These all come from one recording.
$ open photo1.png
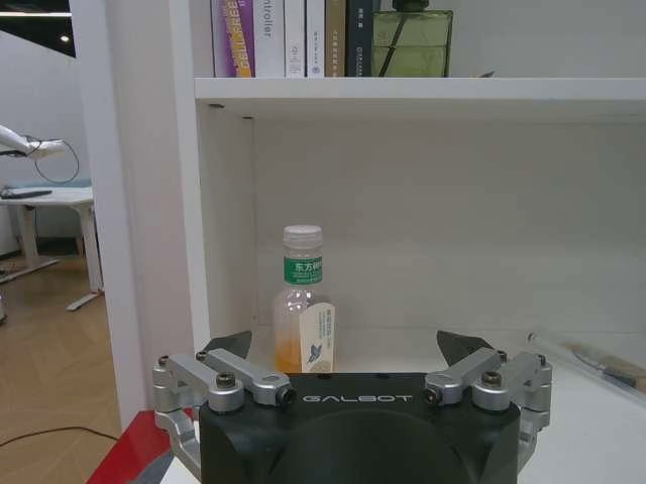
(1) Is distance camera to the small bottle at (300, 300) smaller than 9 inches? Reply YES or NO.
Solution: NO
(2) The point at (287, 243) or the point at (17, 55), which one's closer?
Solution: the point at (287, 243)
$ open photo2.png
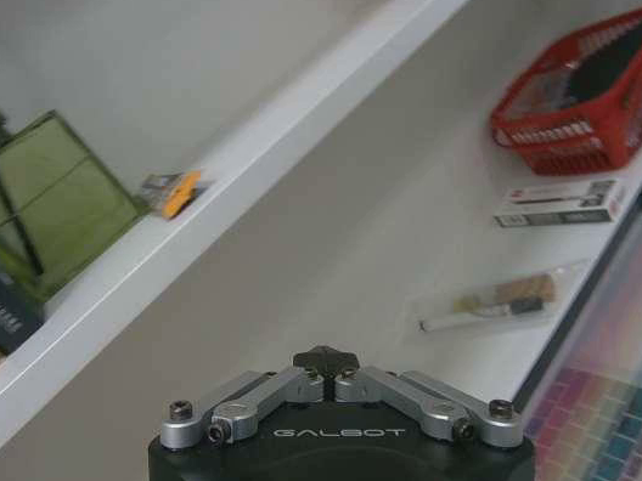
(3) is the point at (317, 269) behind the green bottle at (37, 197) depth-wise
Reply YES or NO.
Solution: YES
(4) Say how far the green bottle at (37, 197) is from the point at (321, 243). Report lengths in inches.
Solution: ~11.4 inches
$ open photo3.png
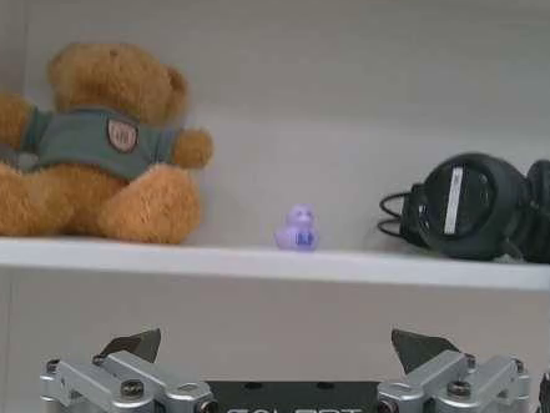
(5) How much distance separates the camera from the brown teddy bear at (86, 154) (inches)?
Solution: ~17.5 inches
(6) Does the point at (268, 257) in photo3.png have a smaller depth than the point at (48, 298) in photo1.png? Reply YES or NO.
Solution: YES
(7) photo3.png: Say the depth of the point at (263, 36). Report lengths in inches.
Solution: ~24.0 inches
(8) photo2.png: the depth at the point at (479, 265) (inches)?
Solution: ~23.5 inches
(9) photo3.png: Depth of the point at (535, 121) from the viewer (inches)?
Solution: ~26.4 inches
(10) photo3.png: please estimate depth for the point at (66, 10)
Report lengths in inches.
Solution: ~22.4 inches
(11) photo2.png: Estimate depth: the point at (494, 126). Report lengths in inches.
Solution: ~25.6 inches
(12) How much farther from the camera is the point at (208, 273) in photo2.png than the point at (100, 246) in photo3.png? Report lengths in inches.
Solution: 4.3 inches
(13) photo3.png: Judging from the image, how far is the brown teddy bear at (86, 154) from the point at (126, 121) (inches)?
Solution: ~2.3 inches
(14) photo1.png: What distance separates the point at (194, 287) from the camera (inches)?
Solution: ~15.5 inches
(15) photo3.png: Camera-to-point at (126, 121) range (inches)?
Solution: ~19.1 inches
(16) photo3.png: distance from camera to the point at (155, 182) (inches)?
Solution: ~15.5 inches
